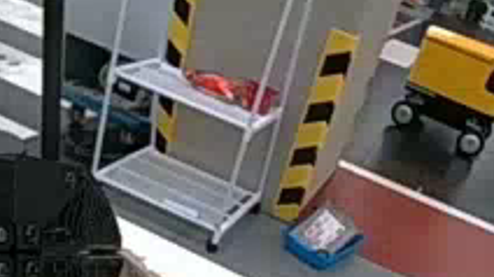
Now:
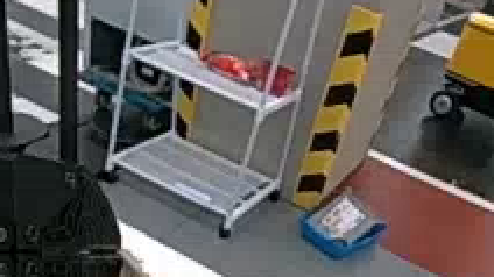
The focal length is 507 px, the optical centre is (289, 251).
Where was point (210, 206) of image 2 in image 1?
[197, 220]
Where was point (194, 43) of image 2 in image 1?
[175, 61]
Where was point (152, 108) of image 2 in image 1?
[130, 123]
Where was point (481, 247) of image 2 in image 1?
[448, 252]
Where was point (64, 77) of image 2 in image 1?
[47, 95]
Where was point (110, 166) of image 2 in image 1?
[94, 182]
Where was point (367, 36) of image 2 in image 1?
[345, 57]
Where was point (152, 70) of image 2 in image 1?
[130, 87]
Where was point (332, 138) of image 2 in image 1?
[311, 153]
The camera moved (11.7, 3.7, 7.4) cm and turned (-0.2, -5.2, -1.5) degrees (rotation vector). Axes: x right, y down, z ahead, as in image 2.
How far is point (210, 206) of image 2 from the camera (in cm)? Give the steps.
Match in image 1: (197, 220)
Lens distortion: small
Without the rotation = (197, 220) rotated by (0.2, 5.2, 1.5) degrees = (245, 217)
Shift in x = 245 - 210 = 35 px
Pixels from centre = 245 - 289 = -44 px
Depth = (focal length × move right - pixels from centre × move ahead) / shift = (507 × 11.7 - (-44) × 7.4) / 35 = (5931.9 - (-325.6)) / 35 = 6257.5 / 35 = 178.8 cm
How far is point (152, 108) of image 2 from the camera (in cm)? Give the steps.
Match in image 1: (130, 123)
Lens distortion: small
Without the rotation = (130, 123) rotated by (0.2, 5.2, 1.5) degrees = (182, 121)
Shift in x = 182 - 152 = 30 px
Pixels from centre = 182 - 289 = -107 px
Depth = (focal length × move right - pixels from centre × move ahead) / shift = (507 × 11.7 - (-107) × 7.4) / 30 = (5931.9 - (-791.8)) / 30 = 6723.7 / 30 = 224.1 cm
